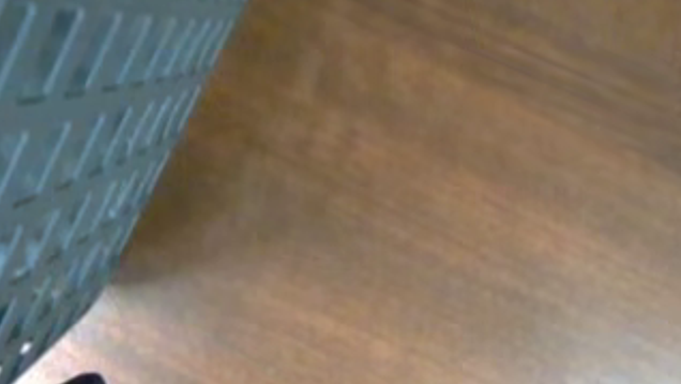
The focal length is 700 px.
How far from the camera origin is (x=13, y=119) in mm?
193

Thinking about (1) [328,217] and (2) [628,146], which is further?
(1) [328,217]

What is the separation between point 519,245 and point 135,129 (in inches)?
8.28

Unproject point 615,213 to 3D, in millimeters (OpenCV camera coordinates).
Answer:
(156, 13, 375)

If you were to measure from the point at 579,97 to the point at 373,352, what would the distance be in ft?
0.621

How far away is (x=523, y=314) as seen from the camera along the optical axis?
1.295 ft

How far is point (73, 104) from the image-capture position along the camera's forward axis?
0.731ft

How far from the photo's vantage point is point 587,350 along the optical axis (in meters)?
0.392

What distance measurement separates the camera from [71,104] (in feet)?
0.725

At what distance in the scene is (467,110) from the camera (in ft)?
1.247

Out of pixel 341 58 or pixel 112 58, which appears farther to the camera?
pixel 341 58

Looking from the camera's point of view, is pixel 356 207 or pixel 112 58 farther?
pixel 356 207

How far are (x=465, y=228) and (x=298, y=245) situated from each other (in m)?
0.096

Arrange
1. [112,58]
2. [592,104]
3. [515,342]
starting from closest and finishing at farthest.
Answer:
[112,58], [592,104], [515,342]

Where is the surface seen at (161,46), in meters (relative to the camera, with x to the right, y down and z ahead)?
(-0.065, -0.055, 0.274)

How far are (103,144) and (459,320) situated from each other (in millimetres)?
222

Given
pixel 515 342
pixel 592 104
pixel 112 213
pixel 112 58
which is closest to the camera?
pixel 112 58

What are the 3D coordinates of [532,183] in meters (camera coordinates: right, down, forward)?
(0.108, -0.005, 0.381)

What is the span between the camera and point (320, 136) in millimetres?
397

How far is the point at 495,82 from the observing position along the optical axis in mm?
374

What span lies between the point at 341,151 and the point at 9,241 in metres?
0.193

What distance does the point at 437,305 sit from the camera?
403mm

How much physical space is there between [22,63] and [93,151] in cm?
9.1
